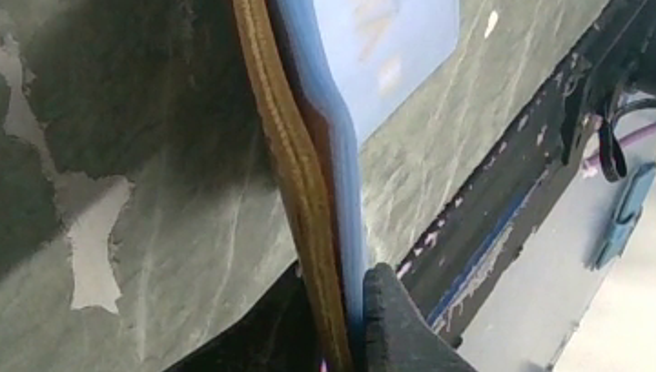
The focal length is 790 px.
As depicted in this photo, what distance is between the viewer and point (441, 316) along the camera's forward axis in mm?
365

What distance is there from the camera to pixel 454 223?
0.340 m

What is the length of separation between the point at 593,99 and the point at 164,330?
315mm

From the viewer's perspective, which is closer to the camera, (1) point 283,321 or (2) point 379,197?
(1) point 283,321

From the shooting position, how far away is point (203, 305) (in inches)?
7.73

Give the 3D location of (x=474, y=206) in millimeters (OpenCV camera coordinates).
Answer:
(67, 9, 354)

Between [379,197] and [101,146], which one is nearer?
[101,146]

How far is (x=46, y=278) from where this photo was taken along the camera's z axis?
0.147m

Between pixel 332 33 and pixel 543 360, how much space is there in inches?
27.24

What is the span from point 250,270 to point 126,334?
0.043 metres

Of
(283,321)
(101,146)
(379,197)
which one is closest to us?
(283,321)

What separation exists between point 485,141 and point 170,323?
0.184 meters

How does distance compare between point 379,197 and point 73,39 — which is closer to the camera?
point 73,39

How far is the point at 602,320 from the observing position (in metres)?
1.047

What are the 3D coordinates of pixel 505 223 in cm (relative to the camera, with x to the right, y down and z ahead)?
(9.2, 1.9, 39.9)

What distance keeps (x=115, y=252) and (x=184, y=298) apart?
33mm

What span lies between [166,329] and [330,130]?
95 millimetres

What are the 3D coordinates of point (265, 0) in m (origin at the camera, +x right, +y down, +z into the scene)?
(-0.009, -0.026, 0.113)

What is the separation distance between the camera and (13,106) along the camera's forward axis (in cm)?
12.5

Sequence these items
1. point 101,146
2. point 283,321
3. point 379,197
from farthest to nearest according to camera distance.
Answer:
1. point 379,197
2. point 101,146
3. point 283,321

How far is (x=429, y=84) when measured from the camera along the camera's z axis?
0.255 metres

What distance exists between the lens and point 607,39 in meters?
0.418

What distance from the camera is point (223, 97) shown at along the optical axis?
168 millimetres
